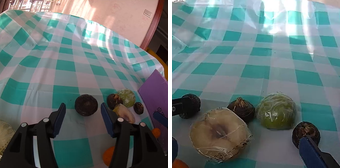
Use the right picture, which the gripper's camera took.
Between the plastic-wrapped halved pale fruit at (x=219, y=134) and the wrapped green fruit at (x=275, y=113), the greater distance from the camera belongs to the wrapped green fruit.
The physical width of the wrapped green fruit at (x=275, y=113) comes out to 52 millimetres.
